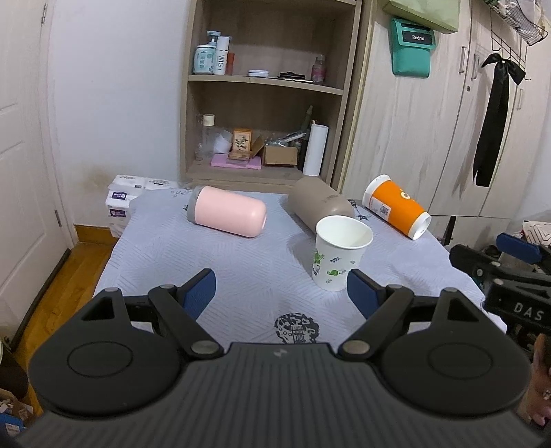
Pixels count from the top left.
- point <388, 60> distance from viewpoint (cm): 59.0
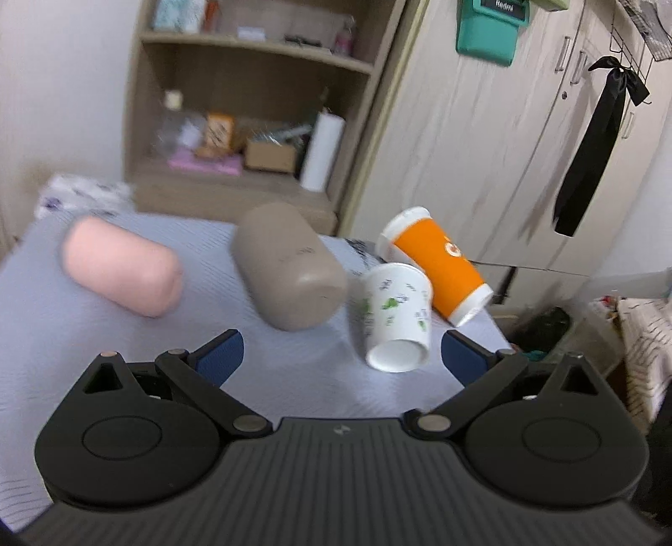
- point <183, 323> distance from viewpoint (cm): 23.5
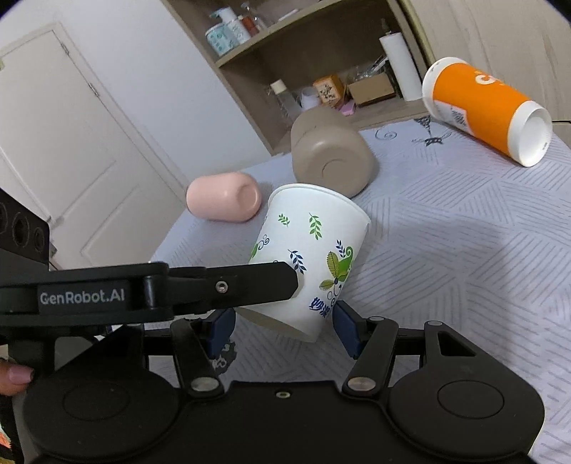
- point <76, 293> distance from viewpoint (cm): 6.3
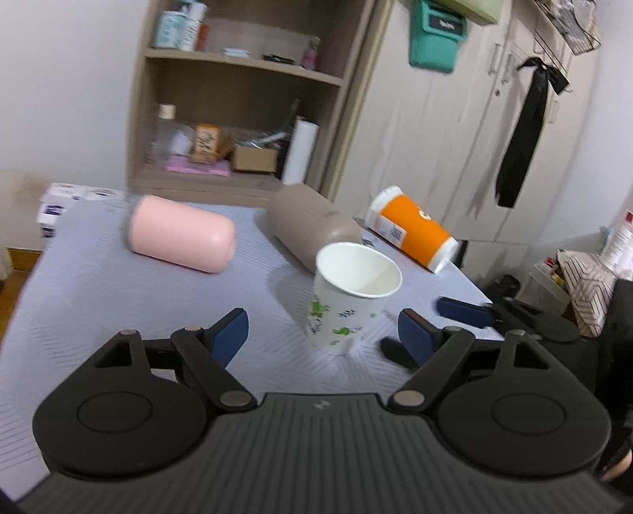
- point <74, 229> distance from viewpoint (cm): 27.0
